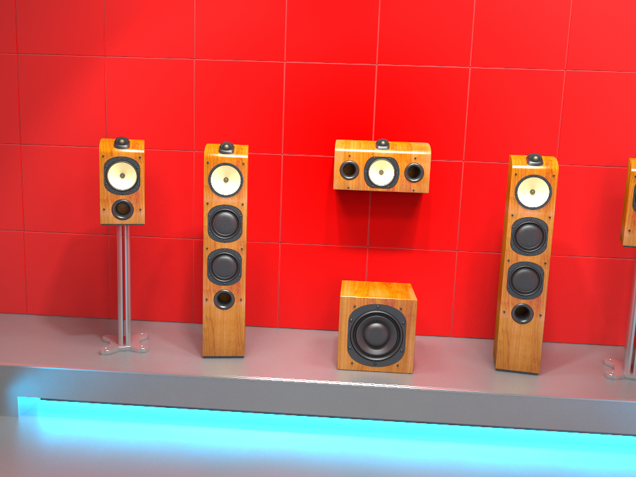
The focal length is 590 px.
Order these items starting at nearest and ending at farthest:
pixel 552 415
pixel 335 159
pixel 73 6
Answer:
1. pixel 552 415
2. pixel 335 159
3. pixel 73 6

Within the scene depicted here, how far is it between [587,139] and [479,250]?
0.83 m

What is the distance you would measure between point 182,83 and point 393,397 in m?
2.01

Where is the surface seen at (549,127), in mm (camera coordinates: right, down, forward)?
(1247, -596, 3169)

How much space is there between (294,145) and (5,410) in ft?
6.36

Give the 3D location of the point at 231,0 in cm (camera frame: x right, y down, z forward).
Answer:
(-47, -129, 318)

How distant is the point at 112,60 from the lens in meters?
3.27

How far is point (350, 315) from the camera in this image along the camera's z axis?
2.76m

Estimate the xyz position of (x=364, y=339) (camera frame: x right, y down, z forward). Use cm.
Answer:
(22, 48, 279)

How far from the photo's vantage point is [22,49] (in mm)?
3296

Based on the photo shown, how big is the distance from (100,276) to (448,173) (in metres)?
2.08

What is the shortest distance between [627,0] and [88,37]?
2.88m

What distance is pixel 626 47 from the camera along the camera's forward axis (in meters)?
3.09

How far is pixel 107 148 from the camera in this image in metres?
2.77

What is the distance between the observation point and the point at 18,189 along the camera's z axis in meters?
3.41

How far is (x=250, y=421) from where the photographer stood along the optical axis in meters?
2.79

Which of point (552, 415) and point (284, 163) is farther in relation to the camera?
point (284, 163)

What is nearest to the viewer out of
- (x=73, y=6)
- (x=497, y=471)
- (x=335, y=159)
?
(x=497, y=471)

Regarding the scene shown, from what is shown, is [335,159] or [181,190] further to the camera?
[181,190]

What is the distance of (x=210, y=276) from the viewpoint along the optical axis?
283 centimetres

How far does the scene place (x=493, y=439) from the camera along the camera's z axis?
2689mm

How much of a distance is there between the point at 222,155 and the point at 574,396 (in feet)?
6.28
